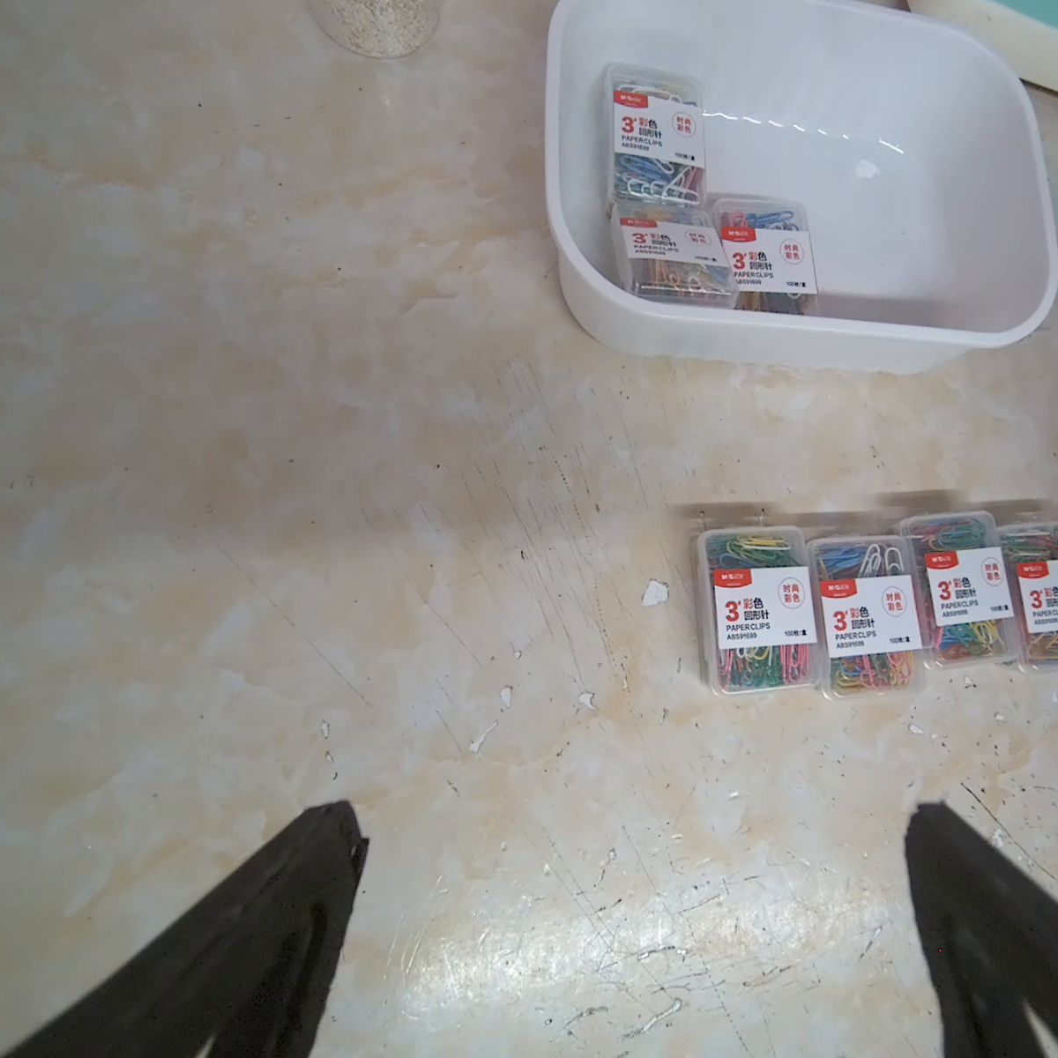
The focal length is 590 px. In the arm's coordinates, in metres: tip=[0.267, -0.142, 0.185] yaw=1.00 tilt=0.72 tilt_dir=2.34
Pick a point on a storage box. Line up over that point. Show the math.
Storage box: pixel (773, 345)
Going straight down, the gripper lands at: (544, 727)
Gap right in the image ≈ 0.099 m
Gap up in the image ≈ 0.157 m
Image right, in the arm's axes = (cos(yaw), sin(yaw)) = (cos(1.00), sin(1.00)) = (0.540, 0.841)
Image up, in the arm's axes = (-sin(yaw), cos(yaw)) = (-0.841, 0.540)
Move = gap right · image right + gap up · image up = 0.099 · (0.540, 0.841) + 0.157 · (-0.841, 0.540) = (-0.079, 0.168) m
New position = tip + move = (0.267, -0.142) + (-0.079, 0.168) = (0.188, 0.026) m
Length of the move = √((-0.079)² + 0.168²) = 0.186 m
Lined up to begin with (within 0.02 m)? 0.186 ≥ 0.02, so no
